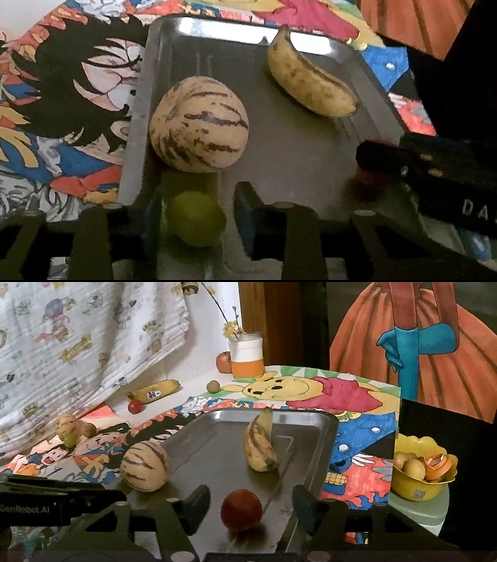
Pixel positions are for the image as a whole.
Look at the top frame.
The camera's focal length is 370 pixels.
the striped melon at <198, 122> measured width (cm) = 5.2
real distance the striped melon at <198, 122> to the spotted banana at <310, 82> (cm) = 12.3
